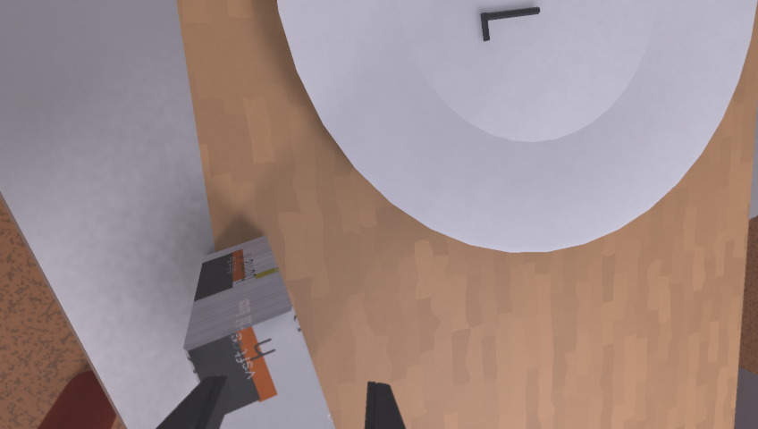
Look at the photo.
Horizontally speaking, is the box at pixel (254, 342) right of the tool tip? No.
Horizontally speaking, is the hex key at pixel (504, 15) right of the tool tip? Yes.
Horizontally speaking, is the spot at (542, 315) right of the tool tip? Yes.
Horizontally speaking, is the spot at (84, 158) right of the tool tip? No.
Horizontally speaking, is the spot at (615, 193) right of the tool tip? Yes.
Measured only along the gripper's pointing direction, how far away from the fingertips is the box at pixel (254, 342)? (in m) That'd be 0.011 m.
